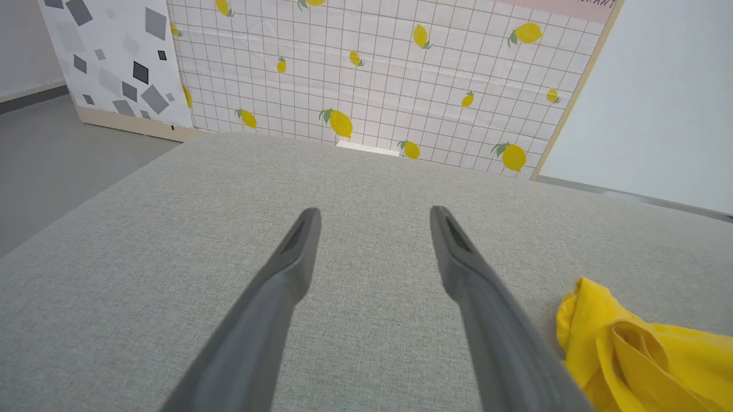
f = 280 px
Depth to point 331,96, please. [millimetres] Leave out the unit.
903
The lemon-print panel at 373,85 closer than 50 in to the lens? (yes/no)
Yes.
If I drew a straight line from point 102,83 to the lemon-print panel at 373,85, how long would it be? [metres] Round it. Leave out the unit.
1.02
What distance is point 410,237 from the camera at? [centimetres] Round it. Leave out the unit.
28
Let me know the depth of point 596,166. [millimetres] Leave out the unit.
1067
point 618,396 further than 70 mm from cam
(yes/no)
Yes.
